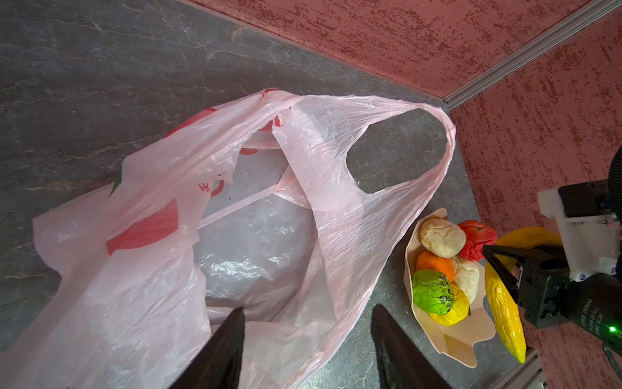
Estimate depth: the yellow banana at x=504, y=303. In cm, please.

27.7 cm, roughly.

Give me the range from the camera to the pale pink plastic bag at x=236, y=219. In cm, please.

About 31.0 cm from the camera.

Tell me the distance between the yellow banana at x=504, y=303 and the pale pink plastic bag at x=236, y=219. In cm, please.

Just about 36.6 cm.

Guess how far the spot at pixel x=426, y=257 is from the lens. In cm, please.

Depth: 42.2 cm.

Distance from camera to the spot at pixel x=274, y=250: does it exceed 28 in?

No

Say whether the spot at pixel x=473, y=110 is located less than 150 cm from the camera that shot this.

Yes

